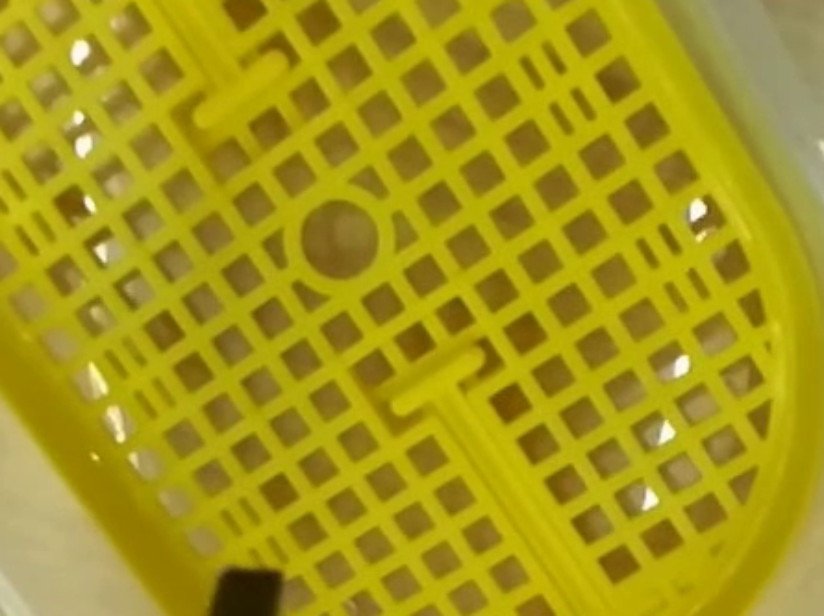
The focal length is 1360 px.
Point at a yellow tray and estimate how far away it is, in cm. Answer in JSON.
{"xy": [337, 224], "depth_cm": 29.2}
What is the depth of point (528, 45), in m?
0.27
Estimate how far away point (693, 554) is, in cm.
29.6
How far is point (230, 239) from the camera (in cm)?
29.9
